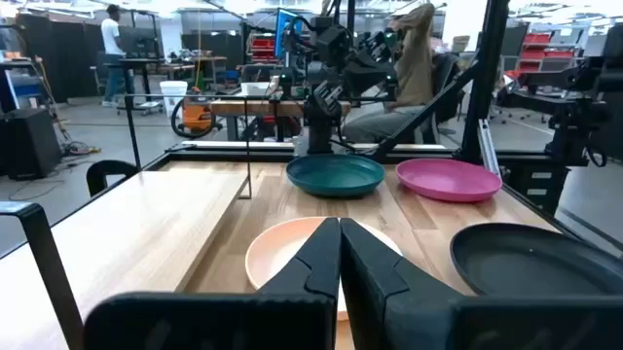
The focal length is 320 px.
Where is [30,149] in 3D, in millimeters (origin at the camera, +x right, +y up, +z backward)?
(-2526, 253, -2782)

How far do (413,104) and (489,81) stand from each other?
1.45 metres

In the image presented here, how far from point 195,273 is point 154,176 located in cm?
27.9

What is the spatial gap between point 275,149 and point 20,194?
283.0cm

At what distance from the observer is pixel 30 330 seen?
24.8cm

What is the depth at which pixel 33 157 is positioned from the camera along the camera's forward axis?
2808 mm

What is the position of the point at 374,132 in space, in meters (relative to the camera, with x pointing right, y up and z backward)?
(0.397, 0.294, -2.066)

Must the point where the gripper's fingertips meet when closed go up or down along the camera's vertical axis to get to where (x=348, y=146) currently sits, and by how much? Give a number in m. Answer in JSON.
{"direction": "up", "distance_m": 0.098}

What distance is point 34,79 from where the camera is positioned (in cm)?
362.7

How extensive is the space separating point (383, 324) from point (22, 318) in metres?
0.34

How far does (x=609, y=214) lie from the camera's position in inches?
92.65

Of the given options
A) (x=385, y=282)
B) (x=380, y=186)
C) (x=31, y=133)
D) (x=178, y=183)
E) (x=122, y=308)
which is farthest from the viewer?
(x=31, y=133)

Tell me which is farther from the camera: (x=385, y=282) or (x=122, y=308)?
(x=385, y=282)

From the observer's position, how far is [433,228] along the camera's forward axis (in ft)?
1.59

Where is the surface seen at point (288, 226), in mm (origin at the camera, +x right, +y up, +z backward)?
(-36, -71, -459)

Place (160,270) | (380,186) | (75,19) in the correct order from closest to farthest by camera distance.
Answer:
(160,270) → (380,186) → (75,19)

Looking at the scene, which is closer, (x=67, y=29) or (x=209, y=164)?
(x=209, y=164)

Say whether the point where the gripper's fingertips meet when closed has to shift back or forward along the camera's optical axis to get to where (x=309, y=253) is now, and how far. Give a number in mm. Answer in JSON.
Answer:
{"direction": "back", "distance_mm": 33}

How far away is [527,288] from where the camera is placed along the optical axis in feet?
1.18

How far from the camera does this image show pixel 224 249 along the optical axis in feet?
1.41

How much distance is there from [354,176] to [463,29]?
376.4 cm

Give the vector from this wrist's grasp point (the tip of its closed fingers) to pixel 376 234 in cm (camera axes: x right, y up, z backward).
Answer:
(8.1, -6.4, -34.8)

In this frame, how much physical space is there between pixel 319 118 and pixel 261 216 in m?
0.30

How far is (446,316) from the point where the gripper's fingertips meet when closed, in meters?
0.07

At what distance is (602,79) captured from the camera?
26.11 inches

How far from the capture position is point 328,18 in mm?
619

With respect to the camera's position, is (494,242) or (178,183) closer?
(494,242)
